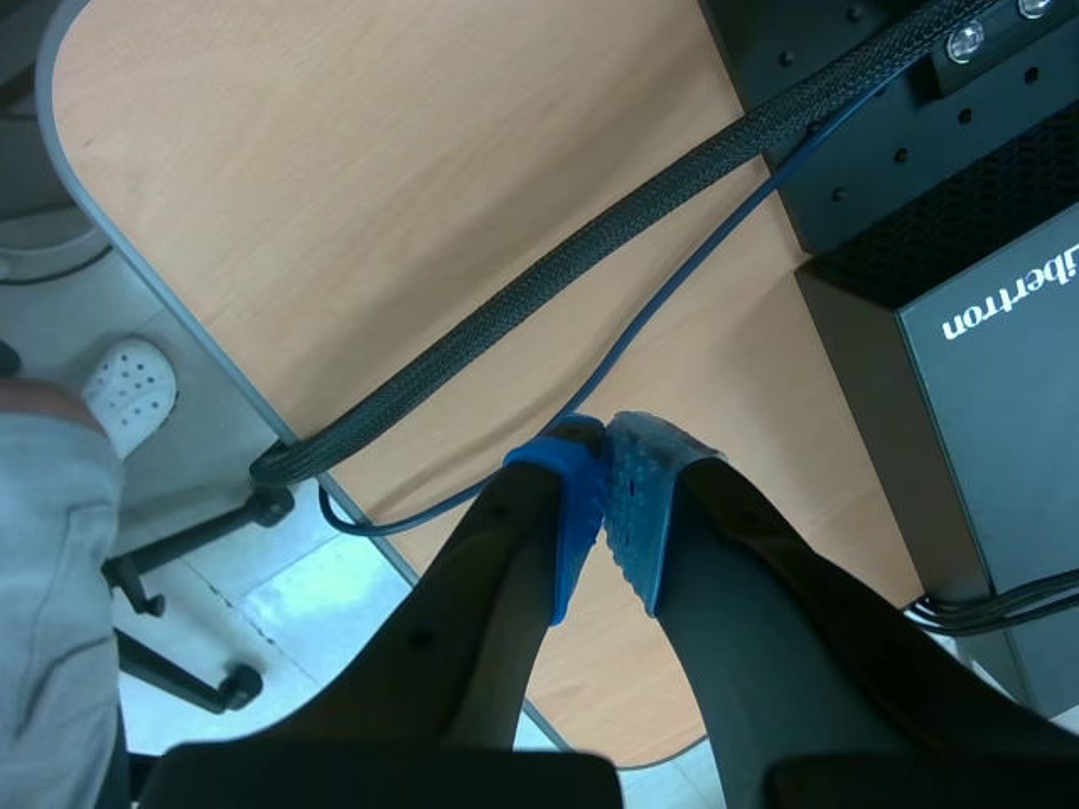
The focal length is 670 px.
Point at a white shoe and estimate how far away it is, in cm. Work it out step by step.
Location: (128, 395)
Opposite edges: (101, 359), (159, 425)
Size in the image = √((159 - 101)² + (425 - 359)²) = 88 px
Actual size ≈ 11.4 cm
Depth = focal length · actual size / size in the image = 670 · 11.4 / 88 = 86.8 cm
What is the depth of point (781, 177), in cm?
27.0
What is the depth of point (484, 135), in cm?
25.7
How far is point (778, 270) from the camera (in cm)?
29.3
